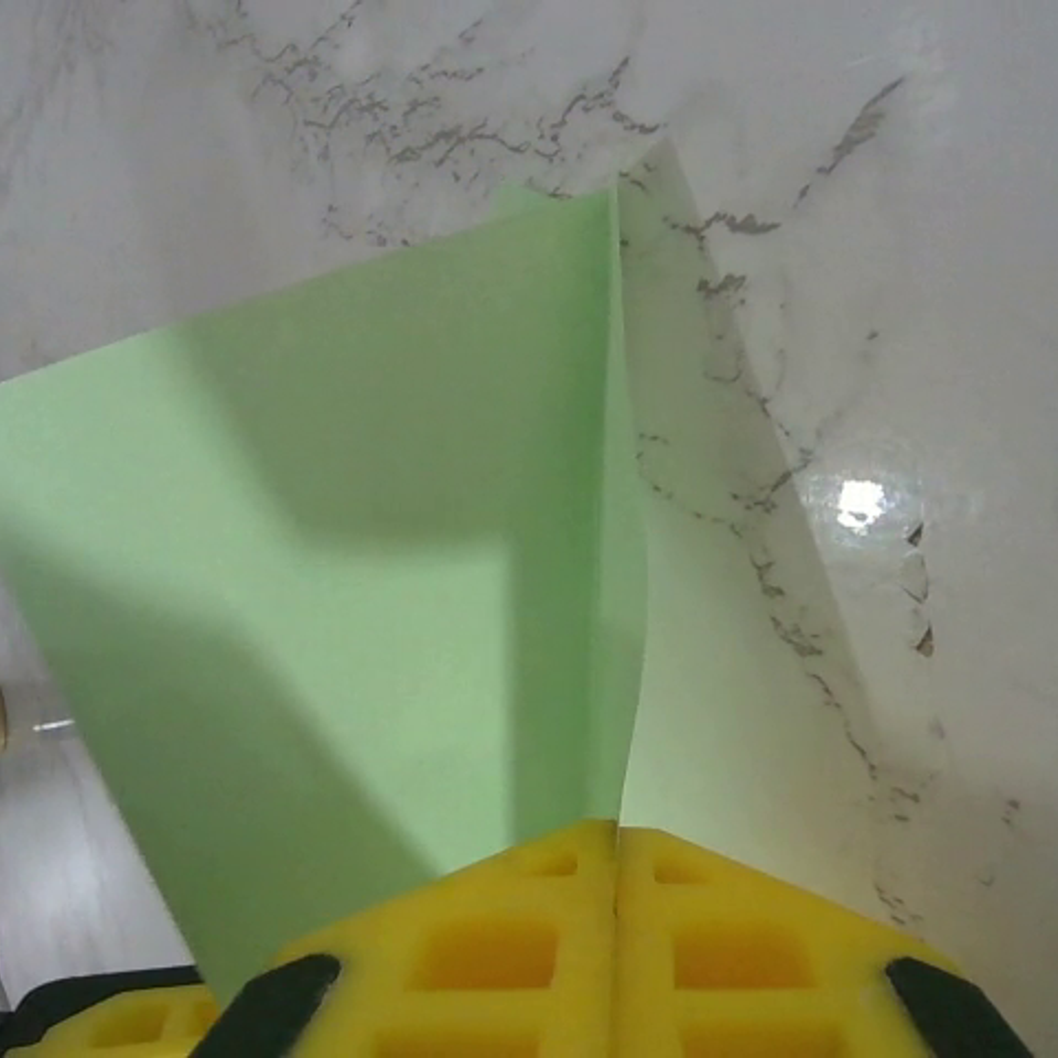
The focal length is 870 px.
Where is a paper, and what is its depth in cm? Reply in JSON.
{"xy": [311, 530], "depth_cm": 11.3}
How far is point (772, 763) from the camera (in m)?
0.097
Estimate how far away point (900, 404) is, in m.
0.084
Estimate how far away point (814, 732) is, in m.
0.093
